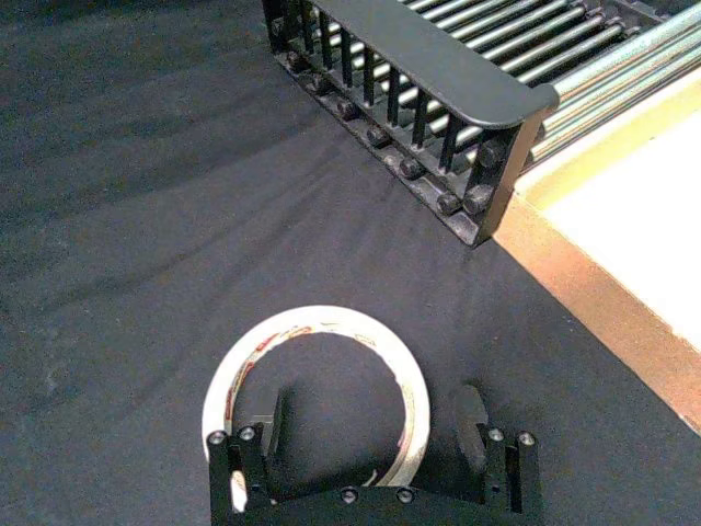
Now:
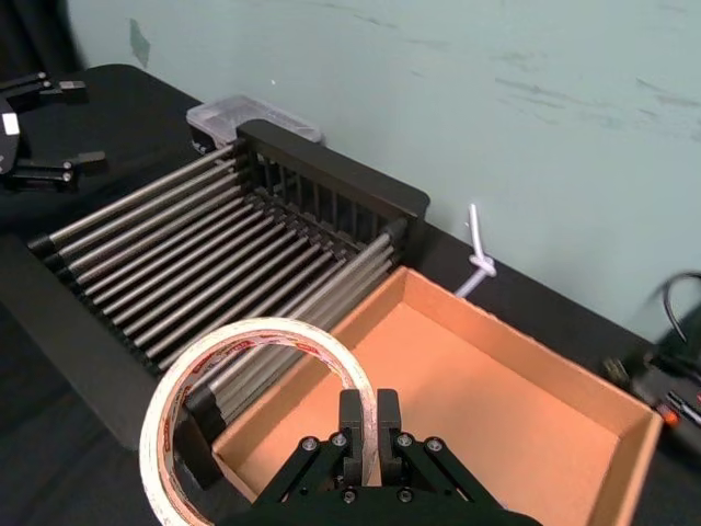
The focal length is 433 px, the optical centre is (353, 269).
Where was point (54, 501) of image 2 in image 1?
[303, 221]
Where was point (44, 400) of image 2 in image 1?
[279, 130]
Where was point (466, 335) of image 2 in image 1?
out of view
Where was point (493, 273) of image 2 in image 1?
out of view
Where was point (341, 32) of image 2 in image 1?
out of view
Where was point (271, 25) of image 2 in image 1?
out of view
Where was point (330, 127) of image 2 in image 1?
out of view
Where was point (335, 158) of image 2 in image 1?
out of view
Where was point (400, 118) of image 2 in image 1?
out of view
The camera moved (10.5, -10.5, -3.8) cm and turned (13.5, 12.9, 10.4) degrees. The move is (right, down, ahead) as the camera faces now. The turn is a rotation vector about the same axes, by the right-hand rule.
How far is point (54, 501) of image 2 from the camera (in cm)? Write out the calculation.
Same point in image 1: (303, 221)
Lens distortion: small
With the camera's turn undone = (303, 221) rotated by (-13.5, -12.9, -10.4) degrees = (201, 343)
Parallax in y = 343 - 501 = -158 px
Pixels from centre = 343 - 269 = 74 px
Depth = (focal length × move down - pixels from centre × move ahead) / parallax = (433 × (-10.5) - 74 × (-3.8)) / (-158) = (-4546.5 - (-281.2)) / (-158) = -4265.3 / (-158) = 27.0 cm
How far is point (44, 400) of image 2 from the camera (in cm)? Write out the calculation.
Same point in image 1: (279, 130)
Lens distortion: small
With the camera's turn undone = (279, 130) rotated by (-13.5, -12.9, -10.4) degrees = (163, 255)
Parallax in y = 255 - 400 = -145 px
Pixels from centre = 255 - 269 = -14 px
Depth = (focal length × move down - pixels from centre × move ahead) / parallax = (433 × (-10.5) - (-14) × (-3.8)) / (-145) = (-4546.5 - 53.2) / (-145) = -4599.7 / (-145) = 31.7 cm
